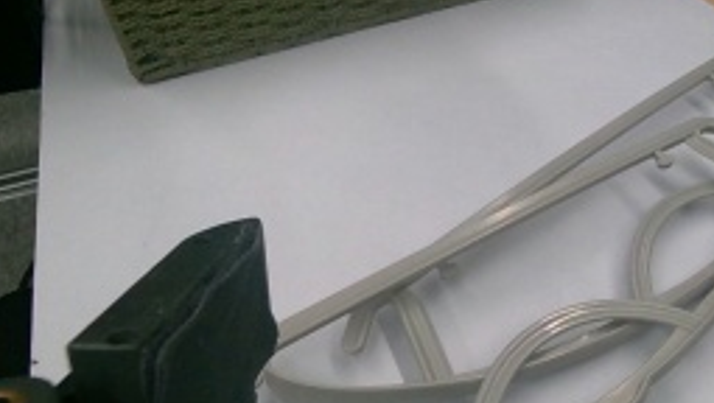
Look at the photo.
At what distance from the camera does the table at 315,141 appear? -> Approx. 38.5 centimetres.
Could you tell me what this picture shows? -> A dark gripper finger is over a white surface, with a pale grey plastic frame with curved parts to the right and the edge of a green textured object at the top.
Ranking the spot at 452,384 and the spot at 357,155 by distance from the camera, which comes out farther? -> The spot at 357,155.
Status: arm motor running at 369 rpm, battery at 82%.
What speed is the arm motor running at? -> The arm motor is running at 369 rpm.
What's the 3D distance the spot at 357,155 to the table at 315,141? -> Approx. 3.1 centimetres.
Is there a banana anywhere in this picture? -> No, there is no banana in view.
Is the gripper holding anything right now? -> No, the dark gripper finger in view doesn't appear to be holding anything.
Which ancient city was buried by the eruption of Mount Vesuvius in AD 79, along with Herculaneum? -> Pompeii was buried by that eruption.
